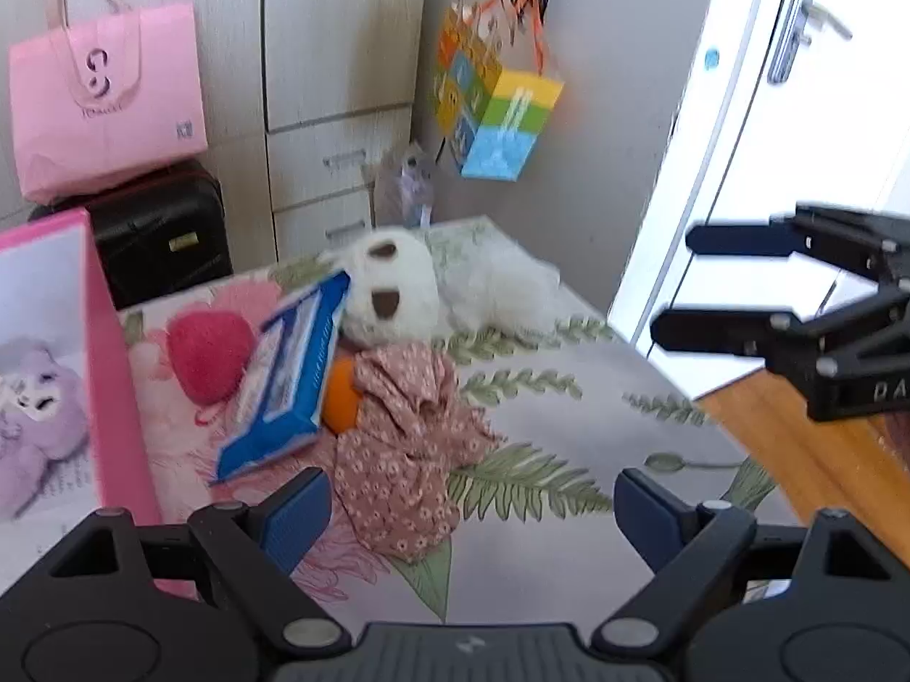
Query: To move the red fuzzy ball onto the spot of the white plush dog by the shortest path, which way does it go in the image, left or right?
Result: right
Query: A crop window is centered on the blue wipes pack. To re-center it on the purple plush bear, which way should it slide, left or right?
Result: left
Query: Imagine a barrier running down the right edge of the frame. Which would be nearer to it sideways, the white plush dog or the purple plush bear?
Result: the white plush dog
